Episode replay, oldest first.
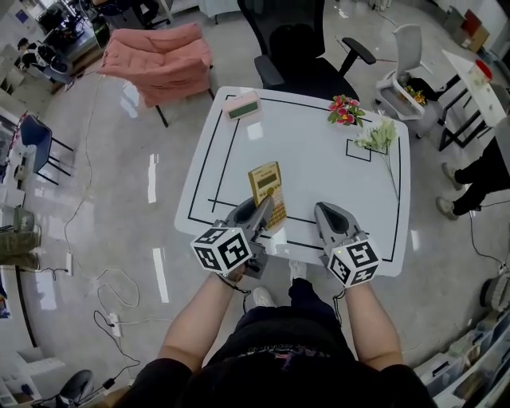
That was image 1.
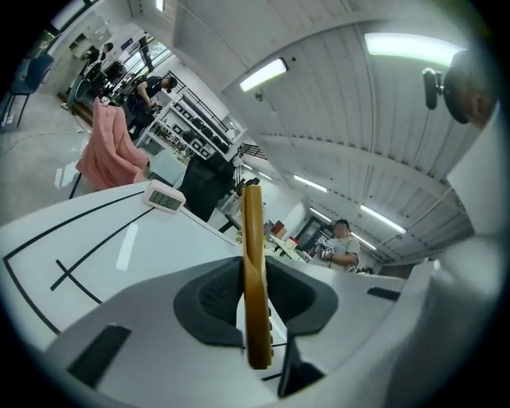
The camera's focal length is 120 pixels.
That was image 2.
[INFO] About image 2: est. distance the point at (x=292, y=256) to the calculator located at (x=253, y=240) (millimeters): 1810
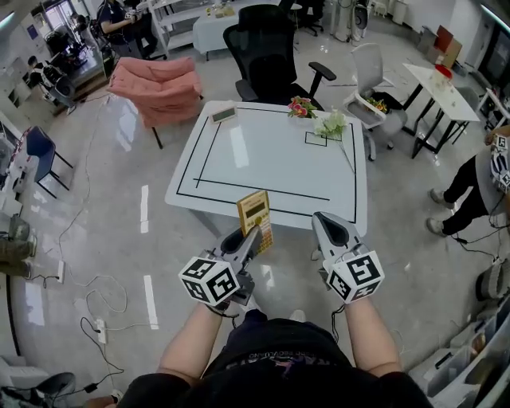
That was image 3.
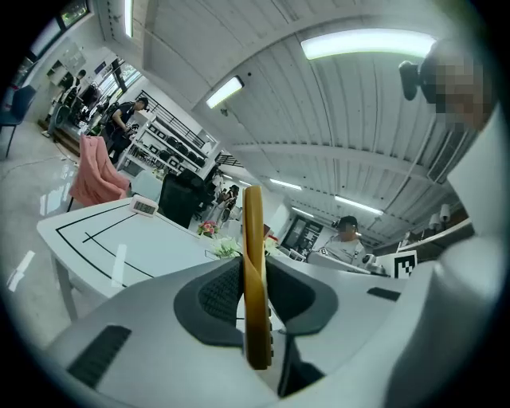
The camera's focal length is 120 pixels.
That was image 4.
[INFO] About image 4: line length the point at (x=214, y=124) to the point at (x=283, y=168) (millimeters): 2620
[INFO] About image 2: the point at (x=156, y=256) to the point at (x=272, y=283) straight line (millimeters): 269
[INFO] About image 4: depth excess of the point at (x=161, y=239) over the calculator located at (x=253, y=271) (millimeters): 341
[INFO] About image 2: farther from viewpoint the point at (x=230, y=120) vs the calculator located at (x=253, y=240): point at (x=230, y=120)
